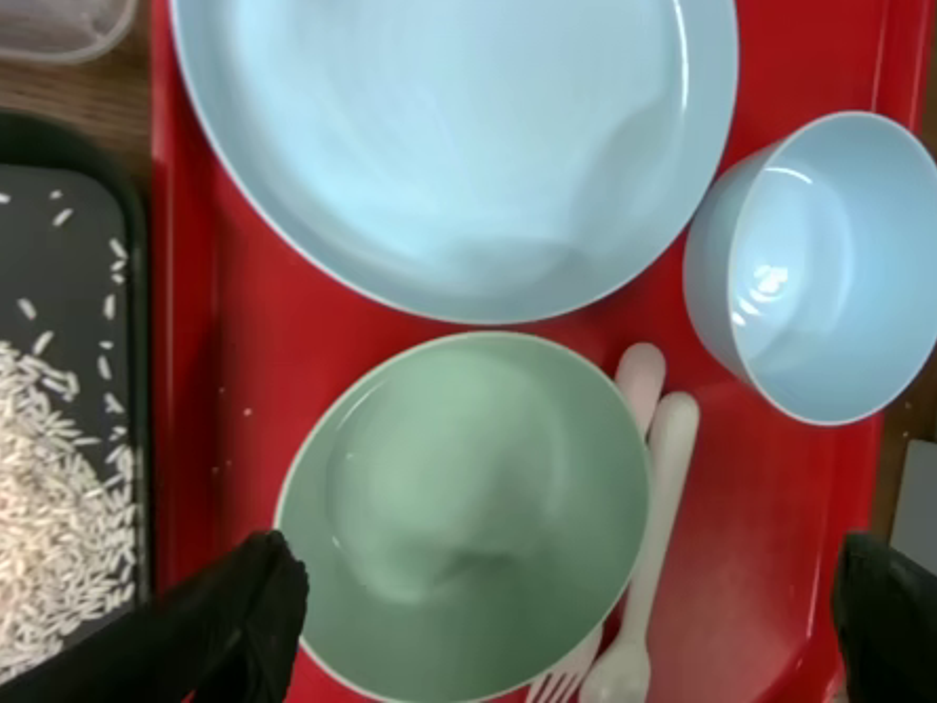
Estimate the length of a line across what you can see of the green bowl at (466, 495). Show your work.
True size ≈ 12.1 cm
Edge pixels: (276, 517), (647, 517)
Size in the image = 647 - 276 = 371 px
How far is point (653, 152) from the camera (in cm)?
26.6
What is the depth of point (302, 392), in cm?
22.8
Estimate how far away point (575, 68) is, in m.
0.249
